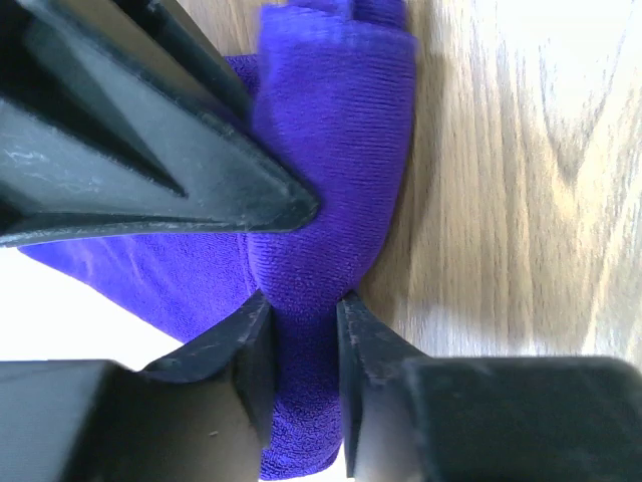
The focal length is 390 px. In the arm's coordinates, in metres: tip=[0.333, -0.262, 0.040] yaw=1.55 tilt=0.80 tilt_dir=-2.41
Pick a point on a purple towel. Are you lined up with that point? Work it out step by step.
Purple towel: pixel (331, 79)
Where the gripper would land if lowered vertically: (339, 271)
Error right in the picture ≈ 0.020 m (as if seen from straight overhead; perspective puts the point's pixel left of the landing spot)
Error up in the picture ≈ 0.071 m
Picture right, in the arm's axes = (cos(yaw), sin(yaw)) = (cos(1.55), sin(1.55)) = (0.021, 1.000)
Picture up, in the arm's axes = (-sin(yaw), cos(yaw)) = (-1.000, 0.021)
Move = error right * picture right + error up * picture up = 0.020 * (0.021, 1.000) + 0.071 * (-1.000, 0.021) = (-0.071, 0.021) m
Goal = tip + move = (0.333, -0.262) + (-0.071, 0.021) = (0.262, -0.241) m
Distance to move = sqrt((-0.071)^2 + 0.021^2) = 0.074 m
Lined up (within 0.02 m)? 0.074 >= 0.02, so no
